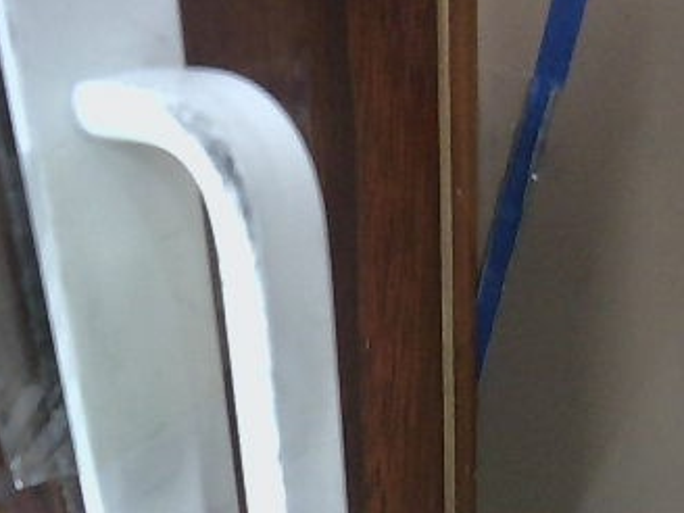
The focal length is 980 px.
<question>What's the straight distance from the spot at (322, 153) over to the long white bar handle at (265, 372)? I need it in centimeters. Return JSON.</question>
<answer>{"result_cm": 13.4}</answer>
<question>Calculate the distance from the spot at (434, 409) to the spot at (124, 326). I need it in centimeters. Return JSON.</question>
<answer>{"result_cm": 18.0}</answer>
<question>Give the 3D distance separating the spot at (207, 19) and the spot at (628, 340). I need it in centimeters. Return JSON.</question>
<answer>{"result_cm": 17.1}</answer>
<question>In this picture, how far from the camera is the spot at (499, 380)? I need it in centimeters. Return JSON.</question>
<answer>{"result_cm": 30.8}</answer>
<question>camera to the long white bar handle at (265, 372) distance pls
I need it in centimeters. Return JSON.</question>
<answer>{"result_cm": 11.6}</answer>
<question>How far does the camera sit from the spot at (434, 409)? I need it in centimeters. Return JSON.</question>
<answer>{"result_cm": 30.0}</answer>
<question>How much distance separates the camera from the spot at (124, 326)? I need it in centimeters. Return JSON.</question>
<answer>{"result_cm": 13.4}</answer>
<question>Tell me the distance between the camera and the spot at (628, 340). I need it in centimeters. Return JSON.</question>
<answer>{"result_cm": 27.3}</answer>
